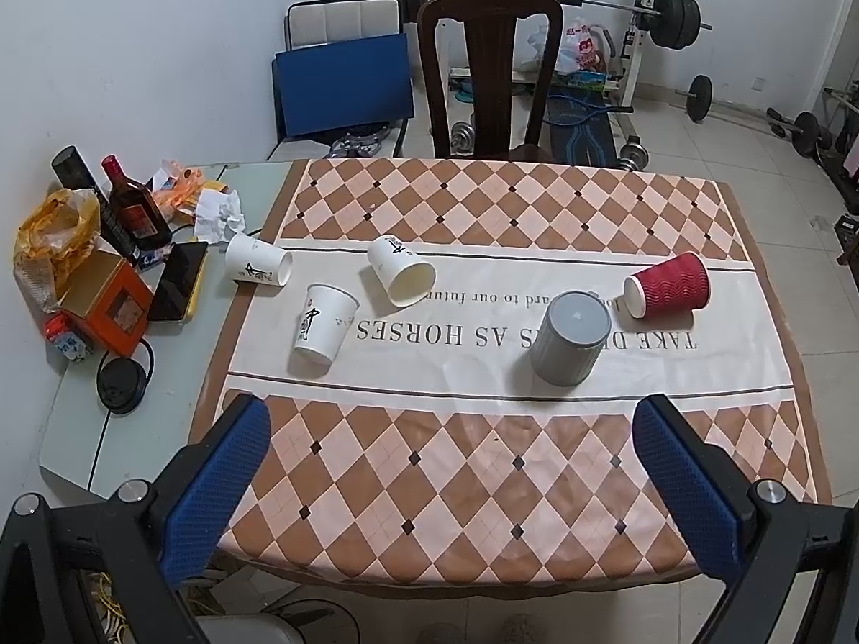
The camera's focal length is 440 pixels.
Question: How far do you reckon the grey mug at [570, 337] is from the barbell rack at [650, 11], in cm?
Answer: Roughly 200.9 cm in a straight line.

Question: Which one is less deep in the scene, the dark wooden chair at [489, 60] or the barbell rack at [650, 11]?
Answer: The dark wooden chair, by the look of it.

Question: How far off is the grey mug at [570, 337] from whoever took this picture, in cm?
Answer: Roughly 47.0 cm from the viewpoint.

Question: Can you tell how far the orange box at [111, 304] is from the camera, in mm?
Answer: Close to 498 mm.

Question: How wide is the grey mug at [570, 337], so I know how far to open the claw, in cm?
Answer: It's about 7.6 cm across.

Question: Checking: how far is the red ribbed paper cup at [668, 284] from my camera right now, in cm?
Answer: Roughly 55.3 cm from the viewpoint.

